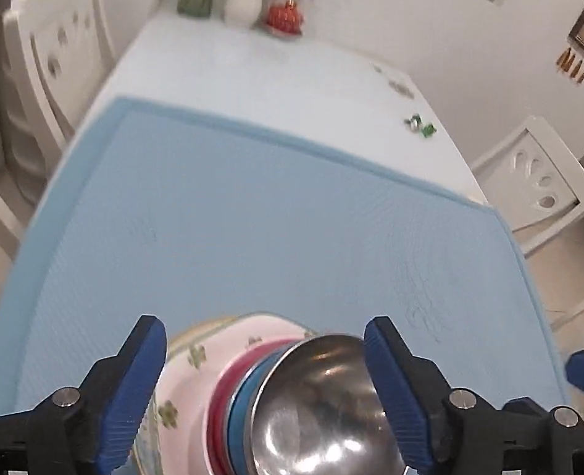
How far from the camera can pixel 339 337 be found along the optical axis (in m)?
0.213

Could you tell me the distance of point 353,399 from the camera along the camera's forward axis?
0.728ft

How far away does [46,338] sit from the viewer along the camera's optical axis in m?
0.256

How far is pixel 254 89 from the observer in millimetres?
652

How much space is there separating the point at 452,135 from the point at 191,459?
1.368 meters

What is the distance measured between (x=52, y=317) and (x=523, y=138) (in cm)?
120.7

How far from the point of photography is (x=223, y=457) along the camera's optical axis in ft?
0.593

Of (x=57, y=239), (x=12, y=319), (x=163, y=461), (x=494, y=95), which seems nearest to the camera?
(x=163, y=461)

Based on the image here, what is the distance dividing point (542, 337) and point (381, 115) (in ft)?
1.836

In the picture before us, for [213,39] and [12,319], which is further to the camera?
[213,39]

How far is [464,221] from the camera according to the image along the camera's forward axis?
621 mm

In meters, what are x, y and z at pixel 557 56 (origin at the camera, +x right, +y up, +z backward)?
(1.012, 0.655, -1.041)

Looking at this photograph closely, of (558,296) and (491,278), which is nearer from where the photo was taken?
(491,278)

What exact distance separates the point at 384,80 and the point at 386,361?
1.011 meters

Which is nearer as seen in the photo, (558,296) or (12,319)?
(12,319)

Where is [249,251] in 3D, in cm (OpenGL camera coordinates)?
(-4.5, -1.5, -40.1)

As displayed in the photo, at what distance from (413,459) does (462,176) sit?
0.791 meters

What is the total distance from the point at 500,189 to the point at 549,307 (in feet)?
4.948

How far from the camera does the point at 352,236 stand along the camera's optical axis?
47.9cm

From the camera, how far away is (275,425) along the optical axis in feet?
0.633

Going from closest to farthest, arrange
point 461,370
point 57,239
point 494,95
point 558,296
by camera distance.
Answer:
point 57,239, point 461,370, point 494,95, point 558,296

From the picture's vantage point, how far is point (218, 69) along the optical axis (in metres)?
0.659

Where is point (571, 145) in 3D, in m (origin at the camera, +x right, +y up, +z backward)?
(1.302, 0.402, -1.358)
